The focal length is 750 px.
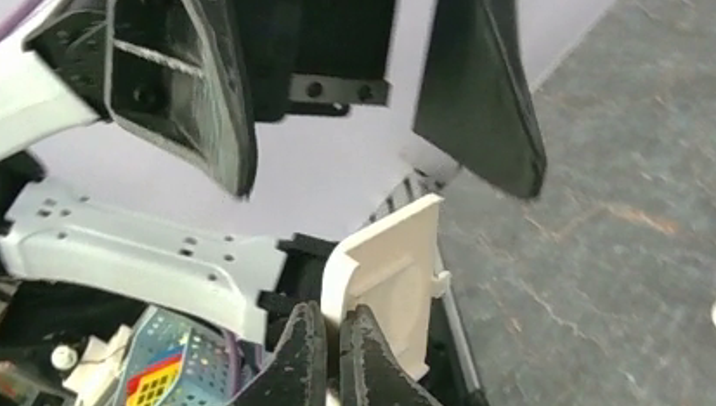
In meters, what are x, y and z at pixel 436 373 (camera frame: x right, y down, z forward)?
(0.059, 0.130, 0.565)

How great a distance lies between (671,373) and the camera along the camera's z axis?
39.7 centimetres

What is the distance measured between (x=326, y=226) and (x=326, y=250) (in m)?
0.349

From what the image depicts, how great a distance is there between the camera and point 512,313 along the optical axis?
0.543m

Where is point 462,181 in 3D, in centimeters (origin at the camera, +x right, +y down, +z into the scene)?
(10.1, -2.0, 73.0)

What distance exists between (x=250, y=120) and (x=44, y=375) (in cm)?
147.6

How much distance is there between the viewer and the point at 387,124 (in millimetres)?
818

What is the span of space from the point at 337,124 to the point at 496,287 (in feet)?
1.008

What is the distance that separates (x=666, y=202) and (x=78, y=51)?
35.7 centimetres

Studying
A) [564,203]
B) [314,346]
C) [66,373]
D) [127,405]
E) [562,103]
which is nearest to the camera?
[314,346]

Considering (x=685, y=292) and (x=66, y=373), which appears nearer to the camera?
(x=685, y=292)

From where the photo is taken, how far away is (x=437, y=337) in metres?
0.600

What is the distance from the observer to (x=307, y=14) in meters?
0.259

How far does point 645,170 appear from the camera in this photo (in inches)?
20.17

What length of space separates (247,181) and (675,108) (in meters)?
0.428

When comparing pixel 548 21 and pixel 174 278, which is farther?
pixel 548 21

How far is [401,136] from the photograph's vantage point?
0.825m

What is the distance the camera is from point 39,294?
1.435 m

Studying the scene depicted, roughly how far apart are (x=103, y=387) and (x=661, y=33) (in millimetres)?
1143

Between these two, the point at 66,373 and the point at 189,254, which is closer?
the point at 189,254

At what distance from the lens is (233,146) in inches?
6.94

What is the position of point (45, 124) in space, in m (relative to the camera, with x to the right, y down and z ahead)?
(-0.172, -0.043, 0.410)

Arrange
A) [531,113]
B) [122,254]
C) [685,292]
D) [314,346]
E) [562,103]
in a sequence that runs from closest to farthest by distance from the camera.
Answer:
[314,346] → [531,113] → [685,292] → [122,254] → [562,103]
